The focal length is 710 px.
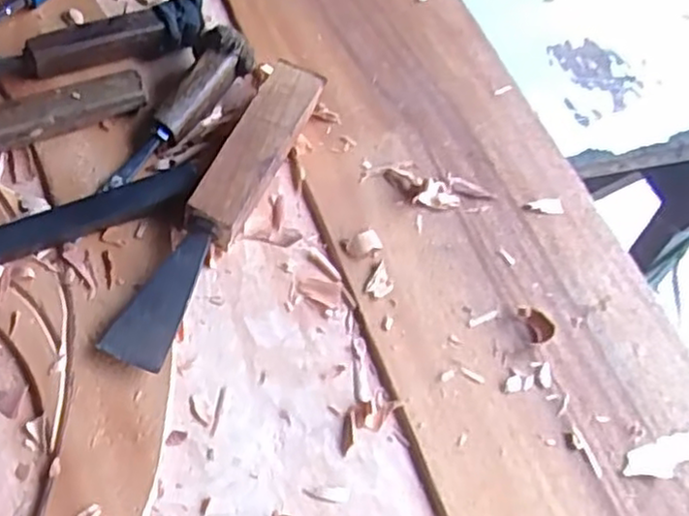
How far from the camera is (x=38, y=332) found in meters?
0.373

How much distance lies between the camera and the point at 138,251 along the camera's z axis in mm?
409

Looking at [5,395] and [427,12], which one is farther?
[427,12]

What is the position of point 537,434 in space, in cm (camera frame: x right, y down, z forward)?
(10.1, 9.5, 41.7)

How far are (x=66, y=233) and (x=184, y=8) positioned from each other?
18.3cm

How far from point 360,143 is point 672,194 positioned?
38.6 cm

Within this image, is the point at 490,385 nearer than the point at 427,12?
Yes

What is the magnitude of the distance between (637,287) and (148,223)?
11.91 inches

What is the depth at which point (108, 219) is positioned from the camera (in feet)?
1.317

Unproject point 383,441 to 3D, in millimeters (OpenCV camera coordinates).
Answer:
(19, 98, 397)

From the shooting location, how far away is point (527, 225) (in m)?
0.484

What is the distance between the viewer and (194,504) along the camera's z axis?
0.358 metres

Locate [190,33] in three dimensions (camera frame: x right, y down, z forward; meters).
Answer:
(-0.107, -0.157, 0.478)

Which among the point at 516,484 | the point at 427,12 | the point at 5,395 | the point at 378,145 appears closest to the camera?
the point at 5,395

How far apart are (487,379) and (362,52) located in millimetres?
247

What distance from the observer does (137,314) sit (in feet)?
1.252

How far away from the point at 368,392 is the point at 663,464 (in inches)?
6.22

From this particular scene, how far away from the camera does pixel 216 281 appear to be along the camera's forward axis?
419 mm

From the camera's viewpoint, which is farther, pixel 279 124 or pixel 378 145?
pixel 378 145

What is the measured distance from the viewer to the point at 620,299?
1.546 ft

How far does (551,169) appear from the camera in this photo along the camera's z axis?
506mm

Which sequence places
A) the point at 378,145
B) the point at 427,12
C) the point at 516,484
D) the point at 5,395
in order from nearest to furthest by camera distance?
the point at 5,395, the point at 516,484, the point at 378,145, the point at 427,12

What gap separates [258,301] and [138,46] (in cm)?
20.0
